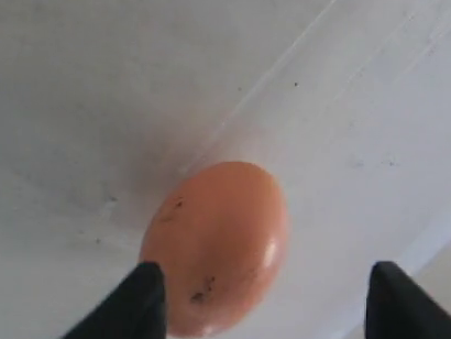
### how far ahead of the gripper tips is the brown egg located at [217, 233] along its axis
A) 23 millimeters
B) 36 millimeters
B) 36 millimeters

